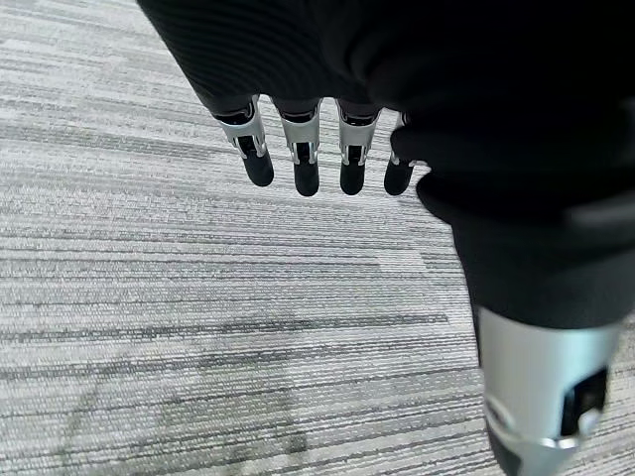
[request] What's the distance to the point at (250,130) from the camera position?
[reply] 139 millimetres
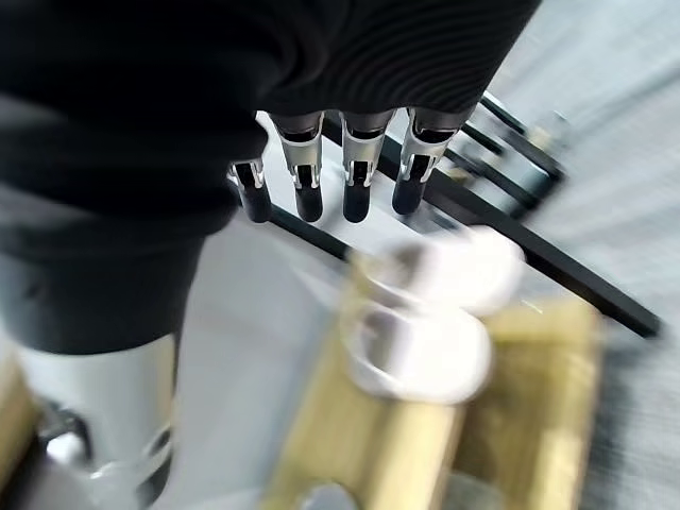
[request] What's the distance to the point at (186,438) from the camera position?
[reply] 499 millimetres
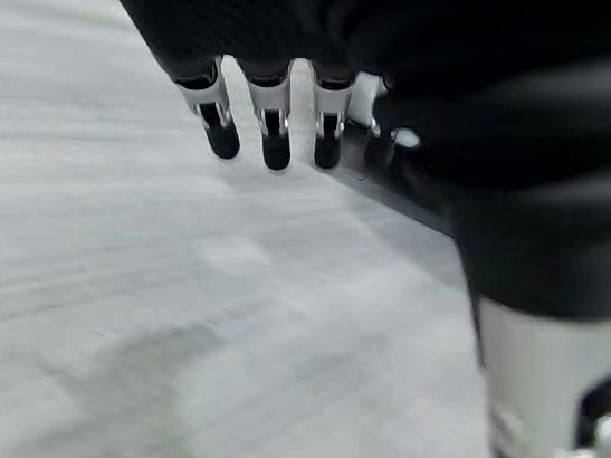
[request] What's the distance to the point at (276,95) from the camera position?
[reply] 155 millimetres
